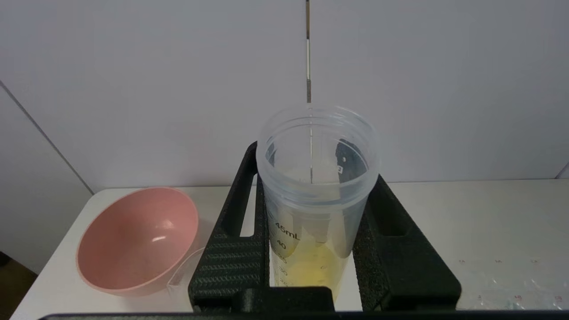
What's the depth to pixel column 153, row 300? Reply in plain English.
Maybe 386 millimeters.
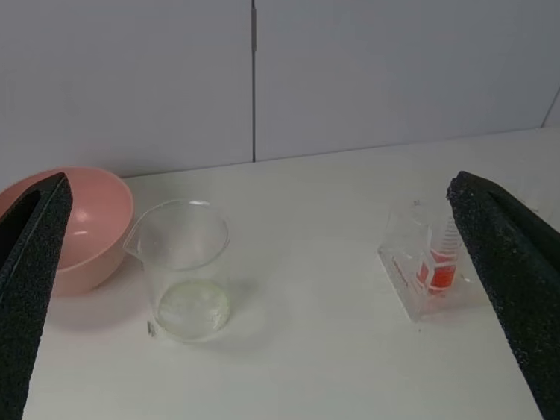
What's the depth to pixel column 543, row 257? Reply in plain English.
Maybe 96 millimeters.
